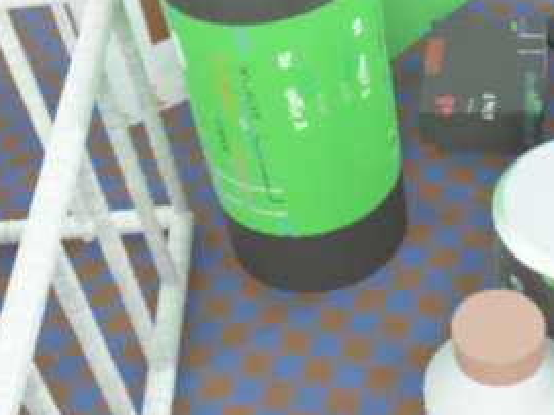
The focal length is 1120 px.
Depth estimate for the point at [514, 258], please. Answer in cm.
around 38.5 cm
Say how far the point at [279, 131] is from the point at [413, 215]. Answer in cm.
around 12.1 cm
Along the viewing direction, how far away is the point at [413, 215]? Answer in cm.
around 55.0 cm
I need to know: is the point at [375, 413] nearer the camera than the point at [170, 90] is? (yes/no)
yes
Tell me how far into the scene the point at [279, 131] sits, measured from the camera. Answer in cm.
around 45.5 cm
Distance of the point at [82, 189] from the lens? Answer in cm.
around 41.5 cm
